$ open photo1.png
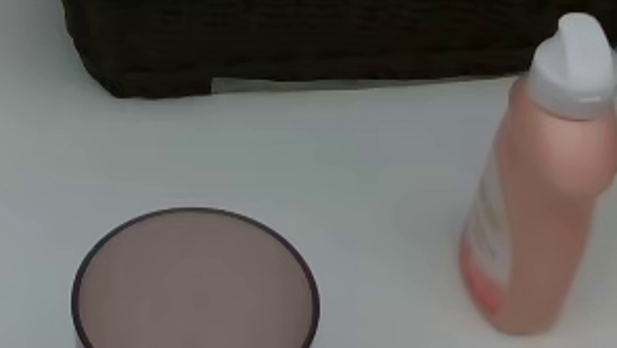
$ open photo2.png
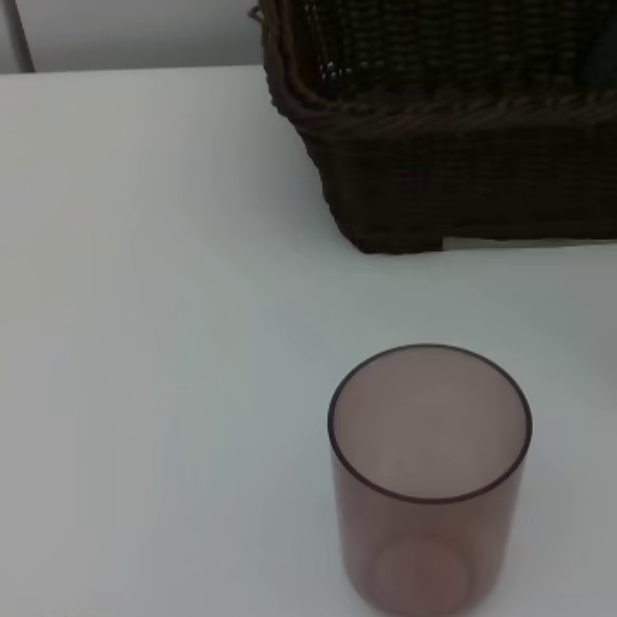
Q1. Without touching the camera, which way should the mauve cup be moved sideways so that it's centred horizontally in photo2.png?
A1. Left.

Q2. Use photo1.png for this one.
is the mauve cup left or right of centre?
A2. Left.

